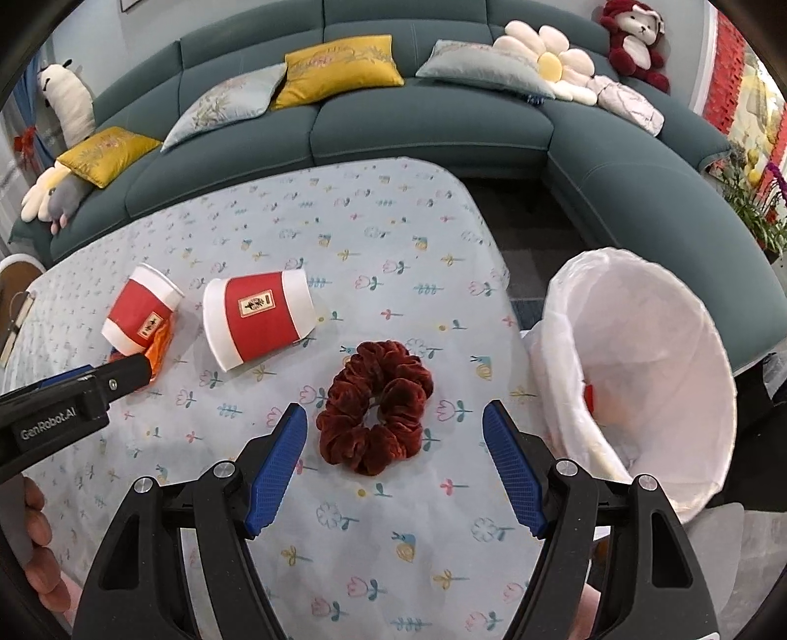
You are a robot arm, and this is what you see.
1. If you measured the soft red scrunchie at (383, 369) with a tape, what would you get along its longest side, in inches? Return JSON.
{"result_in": 3.4}
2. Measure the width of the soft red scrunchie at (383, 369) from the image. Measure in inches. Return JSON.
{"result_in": 2.4}
